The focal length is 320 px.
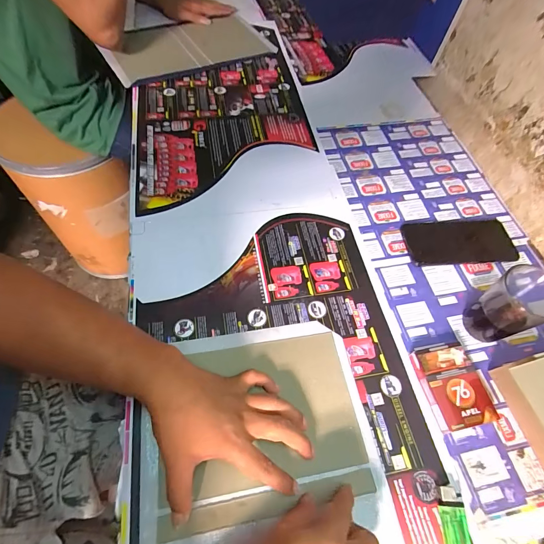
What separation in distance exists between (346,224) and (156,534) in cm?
43.5

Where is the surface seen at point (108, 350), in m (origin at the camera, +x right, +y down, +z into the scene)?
(-0.142, 0.068, 0.281)

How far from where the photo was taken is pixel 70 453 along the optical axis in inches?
14.32

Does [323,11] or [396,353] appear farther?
[323,11]

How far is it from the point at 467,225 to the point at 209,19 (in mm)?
774

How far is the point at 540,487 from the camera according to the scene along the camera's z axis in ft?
1.105

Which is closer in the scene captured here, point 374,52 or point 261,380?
point 261,380

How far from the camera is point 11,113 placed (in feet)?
4.404

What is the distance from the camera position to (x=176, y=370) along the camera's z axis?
296 mm

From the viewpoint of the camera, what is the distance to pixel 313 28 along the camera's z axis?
31.82 inches

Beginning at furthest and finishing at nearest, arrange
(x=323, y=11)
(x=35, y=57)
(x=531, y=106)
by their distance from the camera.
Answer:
(x=323, y=11) > (x=35, y=57) > (x=531, y=106)

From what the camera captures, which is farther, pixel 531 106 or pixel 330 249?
pixel 531 106

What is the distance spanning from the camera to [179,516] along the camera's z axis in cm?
29.6

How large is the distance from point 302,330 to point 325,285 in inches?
2.92

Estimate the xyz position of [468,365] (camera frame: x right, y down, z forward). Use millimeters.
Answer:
(229, 109, 378)

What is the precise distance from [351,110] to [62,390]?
0.734 metres

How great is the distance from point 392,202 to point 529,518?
0.418 metres

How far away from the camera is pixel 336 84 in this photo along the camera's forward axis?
70.1 cm

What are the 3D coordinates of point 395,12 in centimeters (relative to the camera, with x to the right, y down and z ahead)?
(40.2, -84.8, 105.8)

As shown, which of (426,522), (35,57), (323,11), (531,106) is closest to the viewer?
(426,522)

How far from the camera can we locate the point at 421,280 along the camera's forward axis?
1.509ft

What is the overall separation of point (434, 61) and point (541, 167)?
14.42 inches

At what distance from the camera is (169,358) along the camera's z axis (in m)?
0.300
